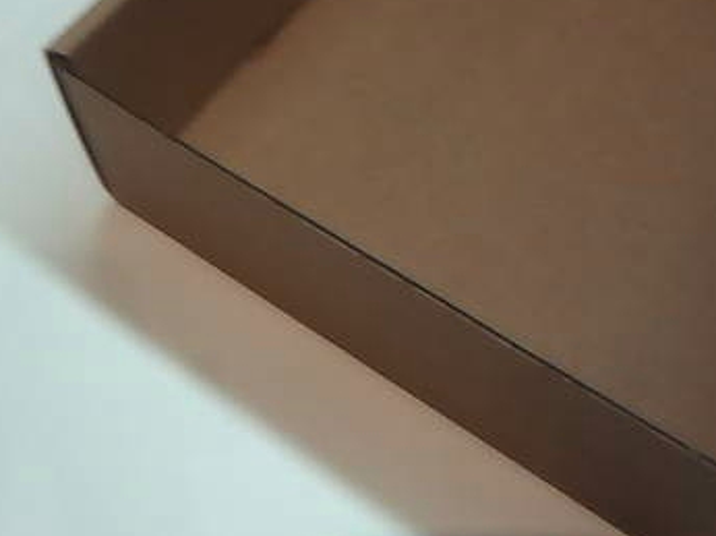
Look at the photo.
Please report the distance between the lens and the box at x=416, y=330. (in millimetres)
Looks like 201 millimetres.
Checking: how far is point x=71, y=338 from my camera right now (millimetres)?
246 millimetres or so.
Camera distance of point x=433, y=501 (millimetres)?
Somewhere near 224 millimetres.
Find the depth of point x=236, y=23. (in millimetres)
Depth: 271 millimetres.
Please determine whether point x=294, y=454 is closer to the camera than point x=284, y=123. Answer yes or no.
yes
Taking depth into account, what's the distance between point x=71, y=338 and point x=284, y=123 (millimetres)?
About 88 millimetres, straight-line.
